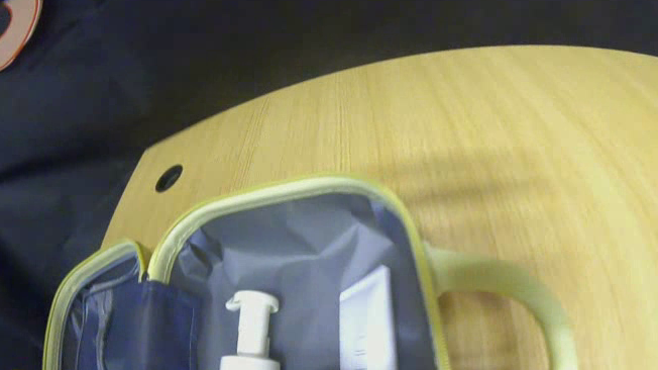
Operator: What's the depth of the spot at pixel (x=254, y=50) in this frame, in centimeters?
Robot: 39.1 cm
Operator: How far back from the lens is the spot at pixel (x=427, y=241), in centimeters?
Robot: 23.9 cm
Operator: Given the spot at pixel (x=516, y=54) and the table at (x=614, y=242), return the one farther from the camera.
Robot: the spot at pixel (x=516, y=54)
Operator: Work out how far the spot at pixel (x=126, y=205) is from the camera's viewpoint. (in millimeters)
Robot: 445 mm
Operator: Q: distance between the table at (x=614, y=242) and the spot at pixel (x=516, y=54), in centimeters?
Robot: 33.4 cm
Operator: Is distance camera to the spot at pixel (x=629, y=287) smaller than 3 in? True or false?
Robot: false
